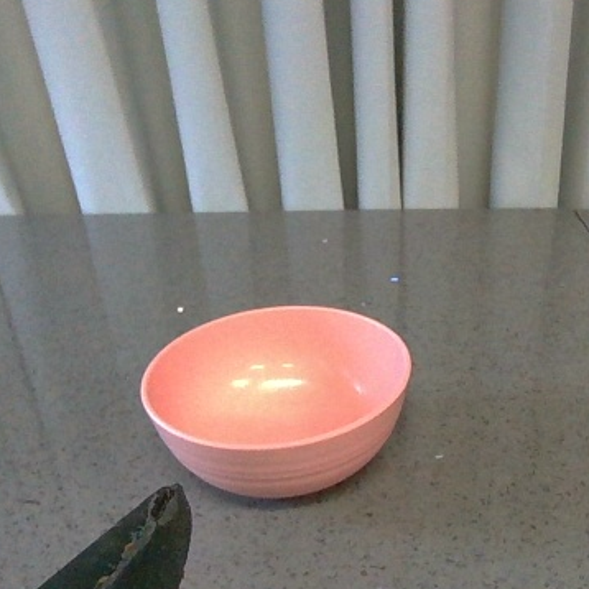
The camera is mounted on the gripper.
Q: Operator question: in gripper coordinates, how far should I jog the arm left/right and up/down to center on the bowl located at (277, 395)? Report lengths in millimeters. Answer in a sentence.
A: The sideways and vertical offset from the gripper's axis to the bowl located at (277, 395) is 71 mm left and 148 mm down.
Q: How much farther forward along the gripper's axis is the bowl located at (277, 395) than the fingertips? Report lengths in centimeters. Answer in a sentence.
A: In the pointing direction, the distance still to close between the jaws and the bowl located at (277, 395) is 24.9 cm.
